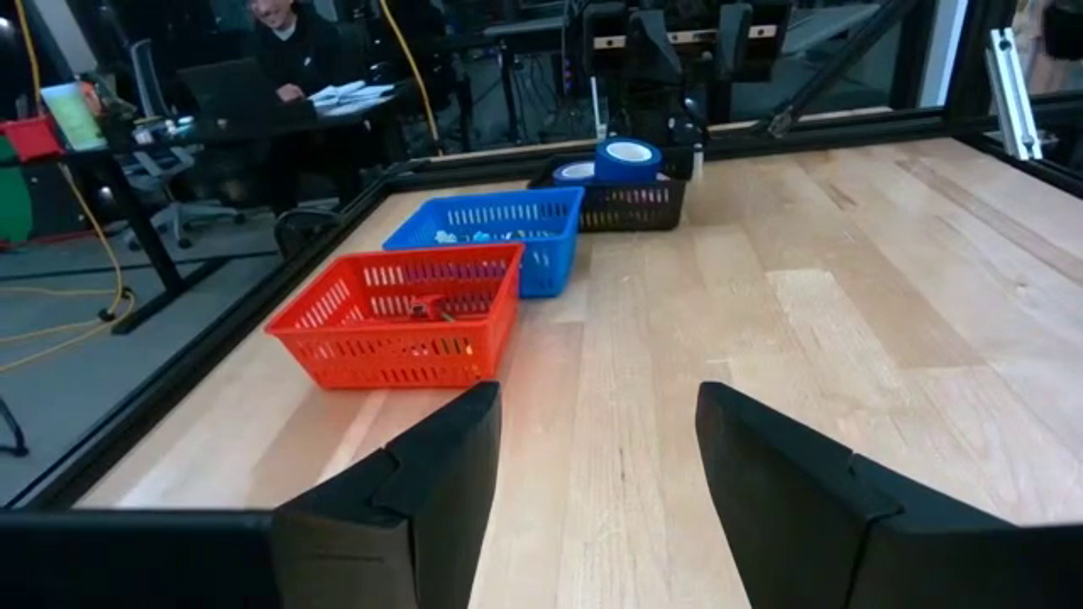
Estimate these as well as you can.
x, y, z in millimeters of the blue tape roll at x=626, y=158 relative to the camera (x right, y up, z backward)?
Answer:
(78, 147, -529)
